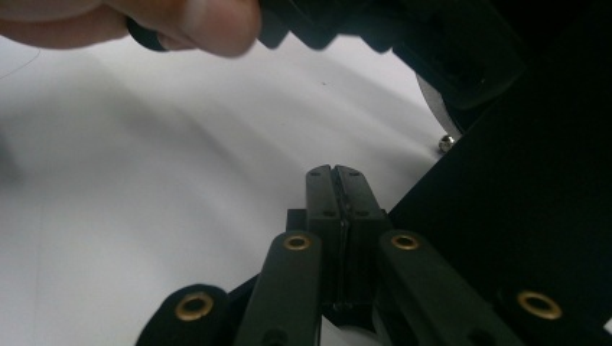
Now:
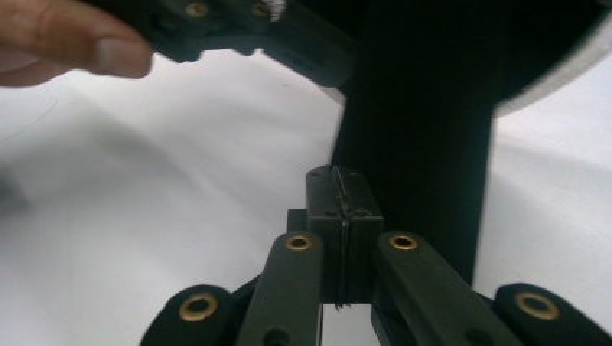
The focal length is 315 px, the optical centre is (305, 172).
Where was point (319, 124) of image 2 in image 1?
[364, 134]
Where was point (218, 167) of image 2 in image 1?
[244, 167]
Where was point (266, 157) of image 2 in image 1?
[301, 164]
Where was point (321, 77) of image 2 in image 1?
moved
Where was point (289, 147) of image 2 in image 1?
[328, 156]
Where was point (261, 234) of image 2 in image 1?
hidden
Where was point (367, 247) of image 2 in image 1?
on the gripper
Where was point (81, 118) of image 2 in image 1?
[80, 78]
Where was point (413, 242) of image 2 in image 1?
on the gripper
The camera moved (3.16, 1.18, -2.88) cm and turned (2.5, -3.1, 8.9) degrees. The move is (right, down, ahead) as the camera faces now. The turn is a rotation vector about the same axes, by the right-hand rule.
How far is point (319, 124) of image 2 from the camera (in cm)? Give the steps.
Same point in image 1: (364, 134)
Lens distortion: small
Without the rotation = (364, 134) rotated by (-2.5, 3.1, -8.9) degrees = (376, 137)
Disparity in x = 376 - 319 = 57 px
Pixels from centre = 376 - 305 = 71 px
Depth = (focal length * move right - pixels from centre * move ahead) / disparity = (315 * 3.16 - 71 * (-2.88)) / 57 = (995.4 - (-204.48)) / 57 = 1199.88 / 57 = 21.1 cm
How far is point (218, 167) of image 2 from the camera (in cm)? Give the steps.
Same point in image 1: (244, 167)
Lens distortion: small
Without the rotation = (244, 167) rotated by (-2.5, 3.1, -8.9) degrees = (262, 189)
Disparity in x = 262 - 218 = 44 px
Pixels from centre = 262 - 305 = -43 px
Depth = (focal length * move right - pixels from centre * move ahead) / disparity = (315 * 3.16 - (-43) * (-2.88)) / 44 = (995.4 - 123.84) / 44 = 871.56 / 44 = 19.8 cm
